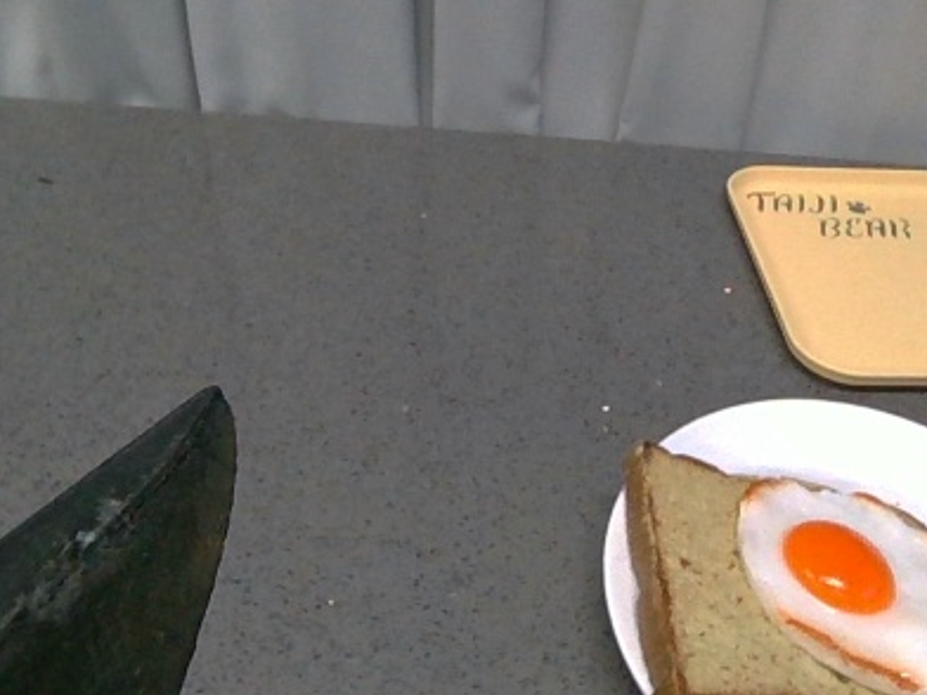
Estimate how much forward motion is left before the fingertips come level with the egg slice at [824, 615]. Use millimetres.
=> About 153 millimetres, forward only.
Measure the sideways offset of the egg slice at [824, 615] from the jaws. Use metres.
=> Just about 0.096 metres to the right.
